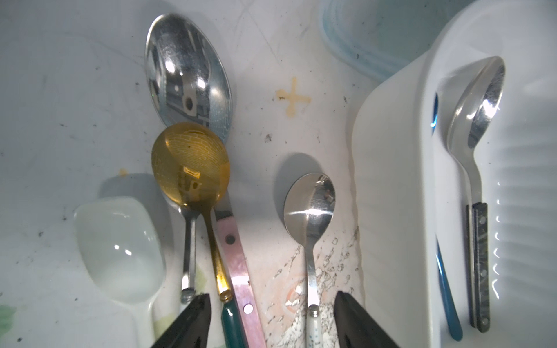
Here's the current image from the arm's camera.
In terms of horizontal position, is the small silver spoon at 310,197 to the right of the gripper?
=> yes
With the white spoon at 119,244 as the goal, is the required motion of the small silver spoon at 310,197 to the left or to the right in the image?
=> left
